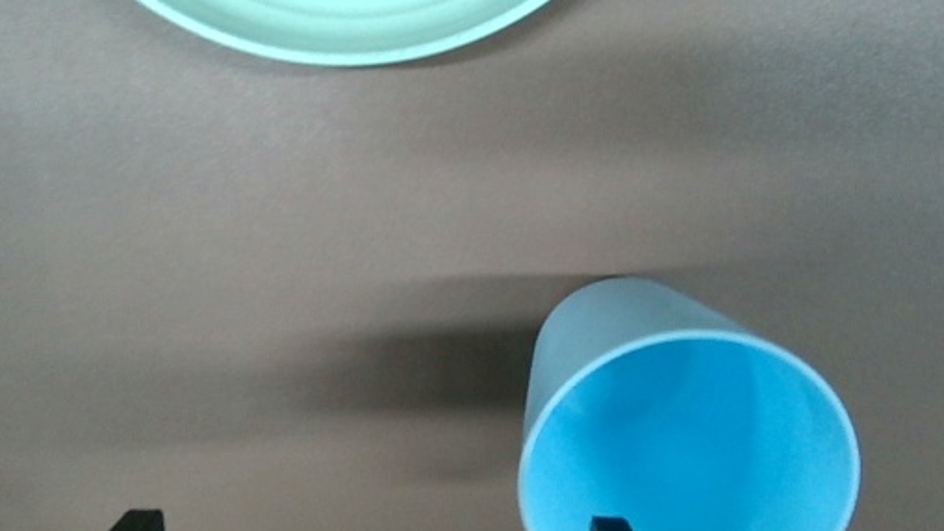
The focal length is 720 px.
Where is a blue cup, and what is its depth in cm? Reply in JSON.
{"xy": [670, 422], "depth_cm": 23.7}
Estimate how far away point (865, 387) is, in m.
0.244
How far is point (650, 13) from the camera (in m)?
0.215
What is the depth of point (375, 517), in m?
0.266
